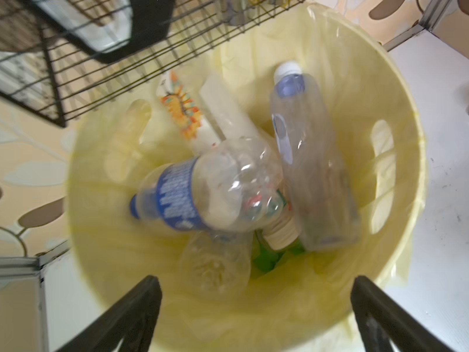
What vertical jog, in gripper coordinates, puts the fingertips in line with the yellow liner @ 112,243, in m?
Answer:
0.030m down
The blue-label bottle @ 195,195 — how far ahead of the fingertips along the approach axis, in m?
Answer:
about 0.060m
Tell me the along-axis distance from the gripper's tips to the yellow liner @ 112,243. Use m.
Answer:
about 0.056m
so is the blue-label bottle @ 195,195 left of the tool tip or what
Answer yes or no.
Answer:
yes
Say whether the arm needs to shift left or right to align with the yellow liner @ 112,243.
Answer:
left
